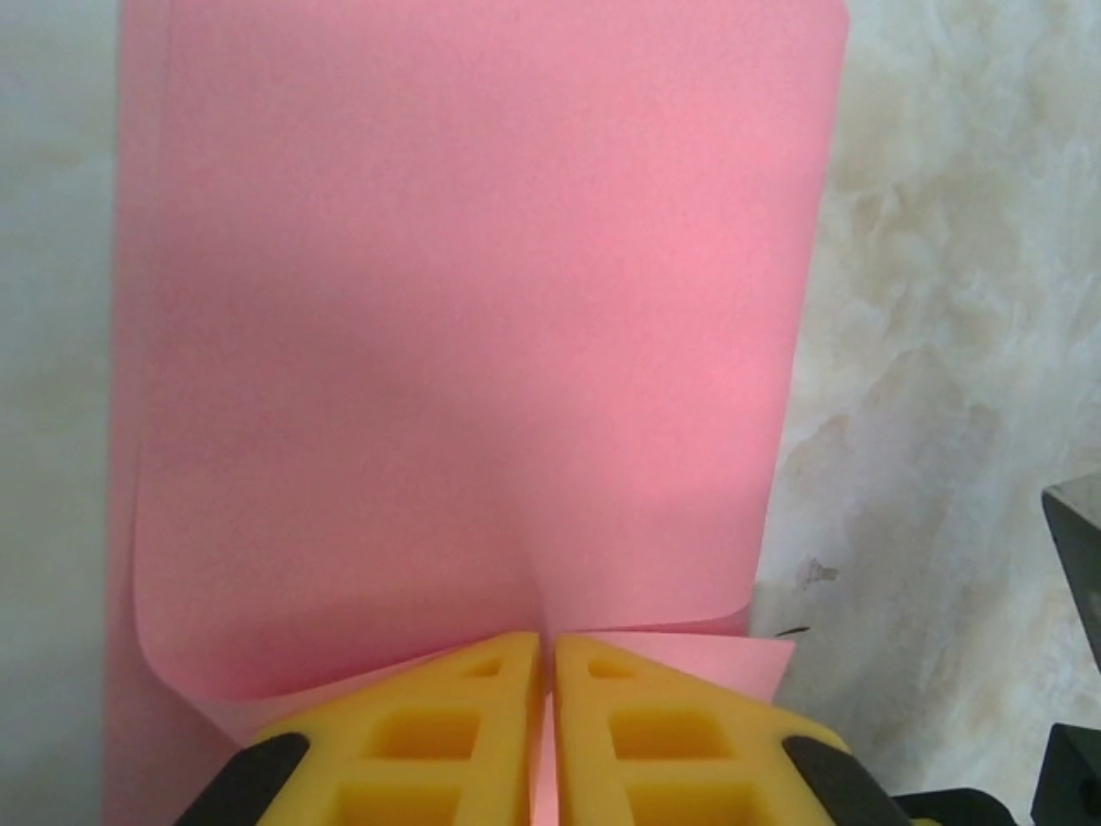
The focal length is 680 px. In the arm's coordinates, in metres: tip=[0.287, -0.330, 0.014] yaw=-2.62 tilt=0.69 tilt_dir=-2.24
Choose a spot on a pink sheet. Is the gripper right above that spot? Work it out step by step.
Pink sheet: pixel (460, 274)
Where the gripper would land: (540, 662)
Gap right in the image ≈ -0.011 m
Gap up in the image ≈ 0.053 m
Image right, in the arm's axes = (cos(yaw), sin(yaw)) = (cos(-2.62), sin(-2.62)) = (-0.867, -0.498)
Image up, in the arm's axes = (-sin(yaw), cos(yaw)) = (0.498, -0.867)
Move = gap right × image right + gap up × image up = -0.011 × (-0.867, -0.498) + 0.053 × (0.498, -0.867) = (0.036, -0.040) m
New position = tip + move = (0.287, -0.330) + (0.036, -0.040) = (0.323, -0.370) m
Distance to move = √(0.036² + (-0.040)²) = 0.054 m
Lined up (within 0.02 m)? 0.054 ≥ 0.02, so no
